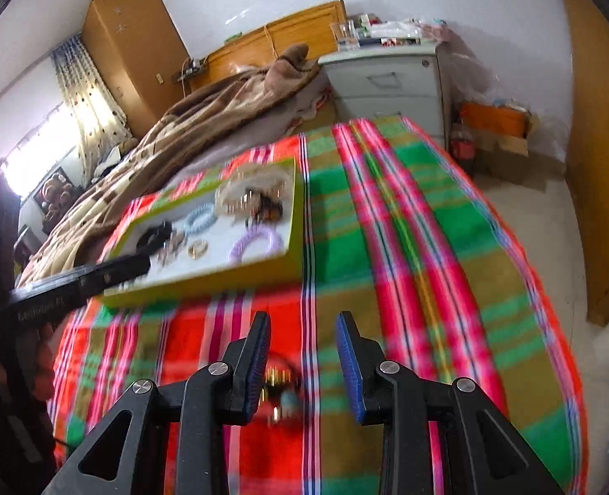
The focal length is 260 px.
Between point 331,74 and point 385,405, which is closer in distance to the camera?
point 385,405

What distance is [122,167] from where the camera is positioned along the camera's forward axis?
3.191 ft

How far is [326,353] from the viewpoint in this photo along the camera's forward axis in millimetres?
151

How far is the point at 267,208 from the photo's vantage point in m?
0.247

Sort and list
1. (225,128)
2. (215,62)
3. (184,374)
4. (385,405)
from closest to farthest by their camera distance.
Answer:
(385,405)
(184,374)
(225,128)
(215,62)

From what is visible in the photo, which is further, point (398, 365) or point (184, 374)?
point (184, 374)

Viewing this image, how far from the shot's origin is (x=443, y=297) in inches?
5.86

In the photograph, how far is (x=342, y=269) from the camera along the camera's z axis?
19.0cm

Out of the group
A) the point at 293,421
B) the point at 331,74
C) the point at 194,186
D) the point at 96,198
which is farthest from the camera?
the point at 96,198

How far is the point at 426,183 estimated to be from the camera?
0.732 ft

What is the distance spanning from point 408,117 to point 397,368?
0.848 m

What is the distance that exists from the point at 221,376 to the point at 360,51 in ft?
2.969

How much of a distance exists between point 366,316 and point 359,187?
5.55 inches

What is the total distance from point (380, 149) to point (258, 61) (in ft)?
4.640

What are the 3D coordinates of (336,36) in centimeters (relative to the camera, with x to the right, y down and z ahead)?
(11.2, -73.2, 66.2)

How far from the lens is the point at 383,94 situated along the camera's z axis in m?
0.701

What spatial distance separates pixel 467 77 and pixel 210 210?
1032 millimetres

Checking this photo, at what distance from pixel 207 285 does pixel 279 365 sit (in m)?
0.093

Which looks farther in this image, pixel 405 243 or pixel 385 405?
pixel 405 243

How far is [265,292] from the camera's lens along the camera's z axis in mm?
199

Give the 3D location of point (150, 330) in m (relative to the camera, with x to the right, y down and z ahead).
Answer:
(-0.150, 0.080, 0.209)

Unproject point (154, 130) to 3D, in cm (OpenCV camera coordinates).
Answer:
(-81.6, -65.0, 113.2)

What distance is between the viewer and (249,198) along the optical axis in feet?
0.883
